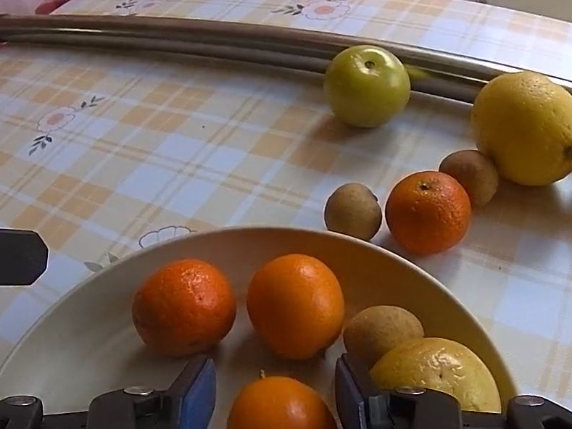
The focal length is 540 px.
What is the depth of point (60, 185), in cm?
31.3
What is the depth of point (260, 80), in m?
0.35
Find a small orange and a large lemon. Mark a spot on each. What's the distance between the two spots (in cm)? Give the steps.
Small orange: pixel (427, 208), depth ~ 22.2 cm
Large lemon: pixel (527, 123), depth ~ 22.5 cm
Gap in the image plane ~ 6.5 cm
Depth gap = 22.5 - 22.2 = 0.3 cm
Distance = sqrt(gap in the image plane**2 + depth gap**2) = sqrt(6.5**2 + 0.3**2) = 6.5 cm
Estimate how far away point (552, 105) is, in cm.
22.1
